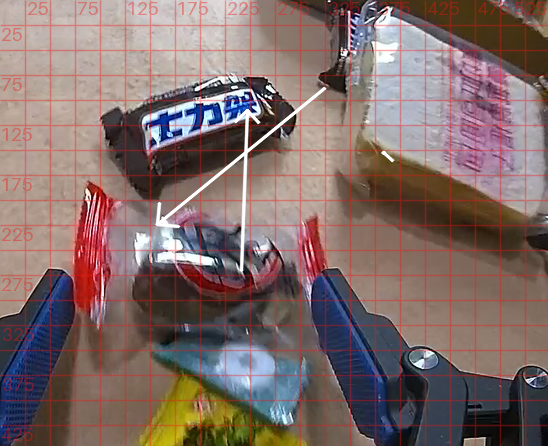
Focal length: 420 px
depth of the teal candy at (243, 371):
12.1 cm.
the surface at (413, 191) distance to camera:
17.1 cm.
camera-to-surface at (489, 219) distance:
17.3 cm.
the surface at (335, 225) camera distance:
16.9 cm.
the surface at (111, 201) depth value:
14.2 cm.
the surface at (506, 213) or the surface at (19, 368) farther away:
The surface at (506, 213).
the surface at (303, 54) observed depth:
22.5 cm.
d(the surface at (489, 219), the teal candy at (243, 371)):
12.6 cm.
